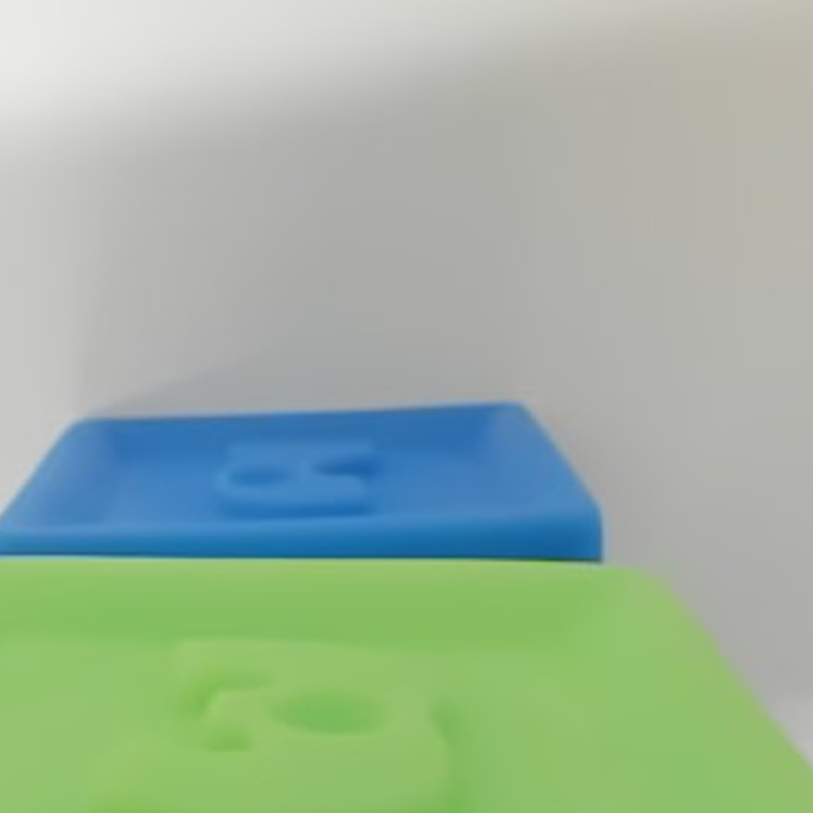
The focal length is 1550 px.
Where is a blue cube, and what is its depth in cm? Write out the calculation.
Position in the image: (385, 483)
Opposite edges: (29, 479), (581, 483)
Size in pixels = √((581 - 29)² + (483 - 479)²) = 552 px
Real size ≈ 5.4 cm
Distance from the camera = focal length × real size / size in pixels = 1550 × 5.4 / 552 = 15.2 cm
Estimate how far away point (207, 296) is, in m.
0.176
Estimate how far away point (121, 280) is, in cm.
17.5
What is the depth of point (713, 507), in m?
0.182
